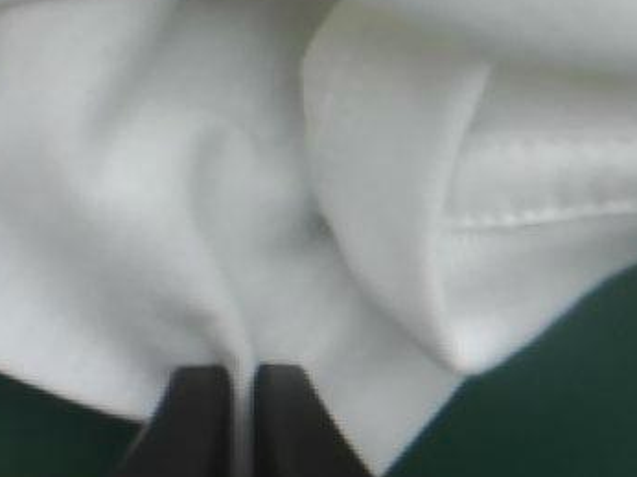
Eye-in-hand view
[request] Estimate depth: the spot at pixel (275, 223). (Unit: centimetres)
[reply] 12.3
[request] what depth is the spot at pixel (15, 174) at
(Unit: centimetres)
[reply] 11.6
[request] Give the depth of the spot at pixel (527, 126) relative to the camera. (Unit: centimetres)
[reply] 11.8
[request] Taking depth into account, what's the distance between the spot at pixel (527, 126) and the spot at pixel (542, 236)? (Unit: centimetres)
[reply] 1.5
